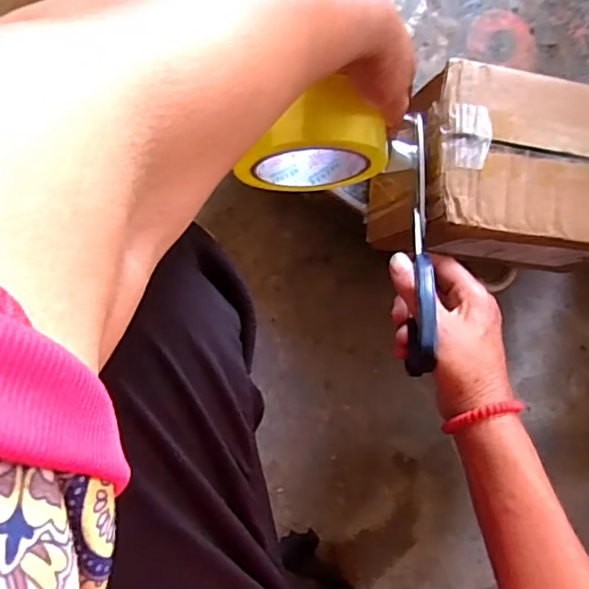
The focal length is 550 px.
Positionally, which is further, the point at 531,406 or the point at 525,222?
the point at 531,406

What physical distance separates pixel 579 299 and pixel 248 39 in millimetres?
635

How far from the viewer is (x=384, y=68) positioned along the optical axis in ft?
1.005

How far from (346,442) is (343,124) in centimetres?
37.2

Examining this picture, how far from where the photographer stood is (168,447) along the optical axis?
0.604ft

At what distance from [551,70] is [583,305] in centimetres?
28.1

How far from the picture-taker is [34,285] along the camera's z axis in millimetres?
88

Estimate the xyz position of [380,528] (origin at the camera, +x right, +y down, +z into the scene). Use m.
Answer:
(0.094, 0.259, 0.611)

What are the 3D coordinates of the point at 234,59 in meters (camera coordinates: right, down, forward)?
(-0.016, -0.063, 0.145)

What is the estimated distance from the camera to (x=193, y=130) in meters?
0.136

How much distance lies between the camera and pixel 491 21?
55.3 cm

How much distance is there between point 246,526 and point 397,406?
40.9cm

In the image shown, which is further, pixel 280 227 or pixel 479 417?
pixel 280 227

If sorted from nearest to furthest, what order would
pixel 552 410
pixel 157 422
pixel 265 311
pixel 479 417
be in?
pixel 157 422 < pixel 479 417 < pixel 265 311 < pixel 552 410

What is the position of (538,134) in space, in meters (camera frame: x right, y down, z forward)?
(0.173, -0.114, 0.393)

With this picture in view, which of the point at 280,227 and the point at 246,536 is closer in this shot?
the point at 246,536

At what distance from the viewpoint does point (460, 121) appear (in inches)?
15.11

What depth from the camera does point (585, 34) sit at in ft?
1.876

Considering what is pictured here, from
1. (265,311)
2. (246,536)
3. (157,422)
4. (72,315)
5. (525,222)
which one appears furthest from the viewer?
(265,311)

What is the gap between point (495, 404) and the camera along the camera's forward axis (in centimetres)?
33.5

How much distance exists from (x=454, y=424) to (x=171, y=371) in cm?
22.4

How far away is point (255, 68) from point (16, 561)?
13.3 centimetres

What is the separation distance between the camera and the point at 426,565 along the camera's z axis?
2.016 feet
